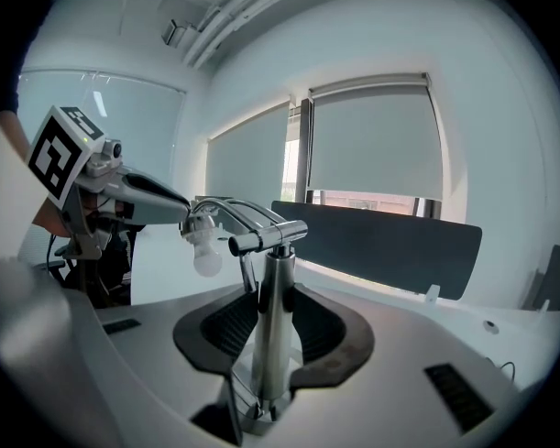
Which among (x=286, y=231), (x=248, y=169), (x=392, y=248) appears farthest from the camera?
(x=248, y=169)

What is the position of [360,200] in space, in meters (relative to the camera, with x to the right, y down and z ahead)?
(0.582, -0.168, 0.908)

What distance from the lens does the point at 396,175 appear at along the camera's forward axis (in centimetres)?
50.5

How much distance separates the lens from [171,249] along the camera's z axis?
0.57 m

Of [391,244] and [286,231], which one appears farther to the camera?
[391,244]

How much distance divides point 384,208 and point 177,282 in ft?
3.84

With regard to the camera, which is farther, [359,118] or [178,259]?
[359,118]

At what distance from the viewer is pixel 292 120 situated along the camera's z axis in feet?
2.71

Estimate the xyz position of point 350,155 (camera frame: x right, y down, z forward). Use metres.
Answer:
(0.366, -0.353, 0.624)

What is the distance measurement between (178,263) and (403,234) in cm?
78.9

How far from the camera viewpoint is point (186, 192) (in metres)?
1.48

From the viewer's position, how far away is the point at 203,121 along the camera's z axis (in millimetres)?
1289

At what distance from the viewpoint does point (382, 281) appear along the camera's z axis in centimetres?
37.9

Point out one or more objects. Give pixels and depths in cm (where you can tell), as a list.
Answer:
- white bulb [203,255]
- upright chrome post [274,307]: 9.7 cm

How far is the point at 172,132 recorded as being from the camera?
1186 mm

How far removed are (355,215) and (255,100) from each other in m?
1.04

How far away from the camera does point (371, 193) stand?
0.59 metres

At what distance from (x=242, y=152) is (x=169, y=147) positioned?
1.02 metres
